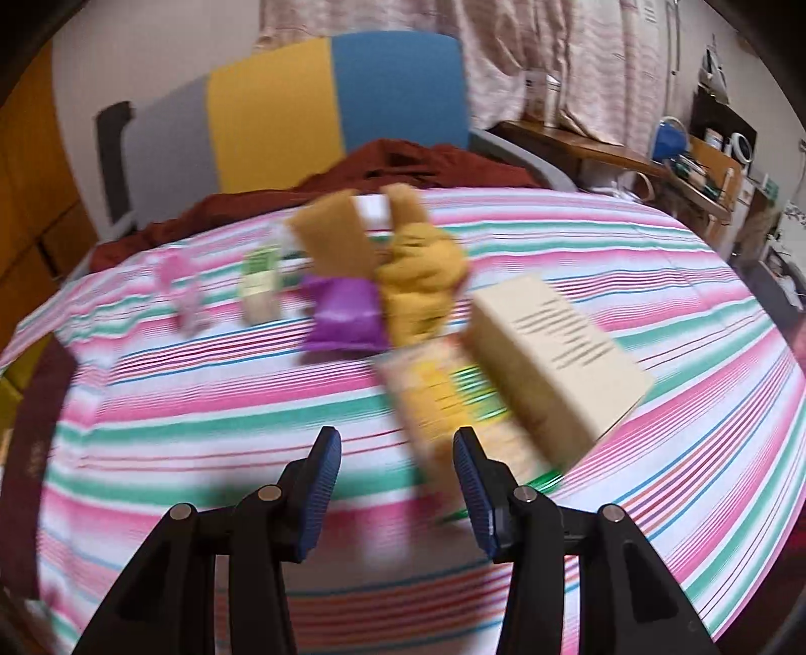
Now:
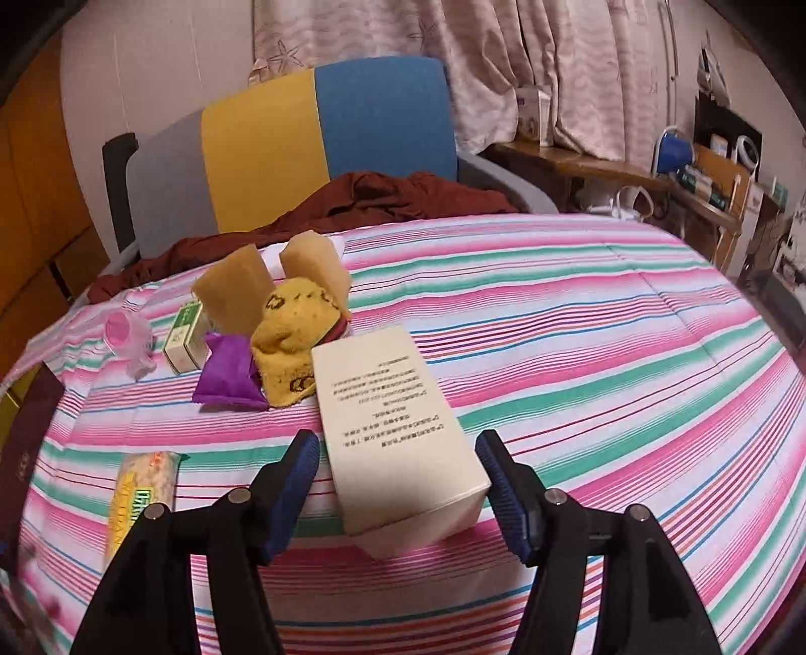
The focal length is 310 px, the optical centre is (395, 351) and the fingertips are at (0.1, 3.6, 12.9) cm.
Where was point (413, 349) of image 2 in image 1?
[553, 293]
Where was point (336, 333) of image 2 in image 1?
[462, 277]
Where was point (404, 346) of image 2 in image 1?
[547, 290]
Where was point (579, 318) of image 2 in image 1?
[625, 281]
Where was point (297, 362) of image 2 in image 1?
[433, 302]
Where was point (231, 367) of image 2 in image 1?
[351, 310]
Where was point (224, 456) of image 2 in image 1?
[349, 406]
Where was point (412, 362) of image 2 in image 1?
[563, 303]
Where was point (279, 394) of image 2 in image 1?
[405, 336]
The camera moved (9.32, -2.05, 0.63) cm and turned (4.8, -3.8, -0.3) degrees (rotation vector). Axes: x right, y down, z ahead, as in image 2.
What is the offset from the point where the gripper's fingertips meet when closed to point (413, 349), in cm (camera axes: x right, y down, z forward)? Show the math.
Same point in image 1: (553, 293)
Lens distortion: too large to triangulate
Depth ≈ 14.1 cm
Right of the camera = (x - centre x) × depth / focal length = (413 - 395) × 14.1 / 310 = 0.8 cm
Down from the camera = (y - centre y) × depth / focal length = (349 - 351) × 14.1 / 310 = -0.1 cm
Offset = (right, down, depth) - fingertips = (0.8, -0.1, 14.1) - (0.1, 3.6, 12.9) = (0.7, -3.7, 1.2) cm
Would the fingertips close on that exact spot? no
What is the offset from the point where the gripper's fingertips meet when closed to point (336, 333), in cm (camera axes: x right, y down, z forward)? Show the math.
Same point in image 1: (462, 277)
Lens distortion: small
With the camera's turn undone = (462, 277) rotated by (-4.8, 3.8, 0.3) degrees = (483, 303)
Parallax in x = 483 - 336 = 147 px
Pixels from centre = 483 - 395 = 88 px
Depth = (focal length × move right - pixels from centre × move ahead) / parallax = (310 × 9.32 - 88 × 0.63) / 147 = (2889.2 - 55.44) / 147 = 2833.76 / 147 = 19.3 cm
Right of the camera = (x - centre x) × depth / focal length = (336 - 395) × 19.3 / 310 = -3.7 cm
Down from the camera = (y - centre y) × depth / focal length = (333 - 351) × 19.3 / 310 = -1.1 cm
Offset = (right, down, depth) - fingertips = (-3.7, -1.1, 19.3) - (0.1, 3.6, 12.9) = (-3.8, -4.7, 6.4) cm
Would the fingertips close on that exact spot? no
